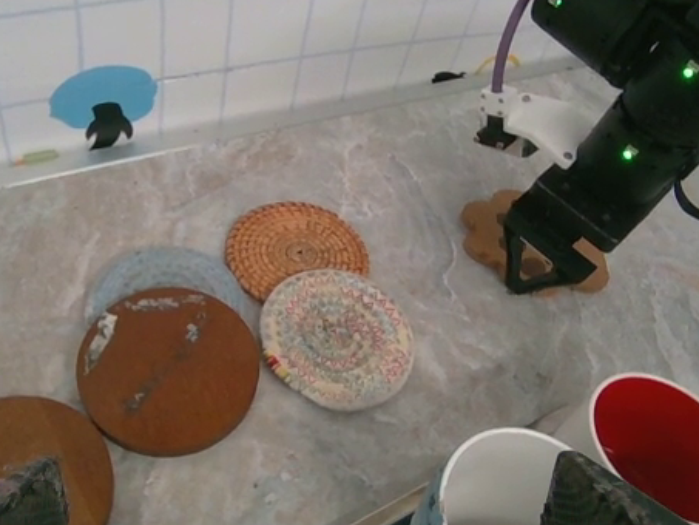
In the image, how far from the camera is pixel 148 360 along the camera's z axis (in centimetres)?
35.4

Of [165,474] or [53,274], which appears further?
[53,274]

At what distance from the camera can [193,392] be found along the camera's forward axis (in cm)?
34.9

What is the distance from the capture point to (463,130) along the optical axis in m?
0.619

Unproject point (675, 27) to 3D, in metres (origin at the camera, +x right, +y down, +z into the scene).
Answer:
(0.169, -0.123, 0.332)

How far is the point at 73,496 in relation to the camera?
0.298m

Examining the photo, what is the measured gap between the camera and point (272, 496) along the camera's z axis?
0.333 metres

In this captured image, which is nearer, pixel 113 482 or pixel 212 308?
pixel 113 482

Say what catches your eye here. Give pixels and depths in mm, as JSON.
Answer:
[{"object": "blue patterned cup", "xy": [500, 524], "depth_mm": 315}, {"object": "red-lined cup", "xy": [670, 447], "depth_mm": 349}]

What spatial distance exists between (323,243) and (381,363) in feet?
0.368

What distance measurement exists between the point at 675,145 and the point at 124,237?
0.361 meters

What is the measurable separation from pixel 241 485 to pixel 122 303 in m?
0.136

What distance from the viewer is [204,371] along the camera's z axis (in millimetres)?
359

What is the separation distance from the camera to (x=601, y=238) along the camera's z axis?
39.1 centimetres

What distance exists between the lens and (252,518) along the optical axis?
0.322m

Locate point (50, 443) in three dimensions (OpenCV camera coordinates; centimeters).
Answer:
(-16.3, 9.9, 31.2)

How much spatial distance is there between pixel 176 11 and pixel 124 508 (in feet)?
1.224

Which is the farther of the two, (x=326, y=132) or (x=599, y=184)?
(x=326, y=132)
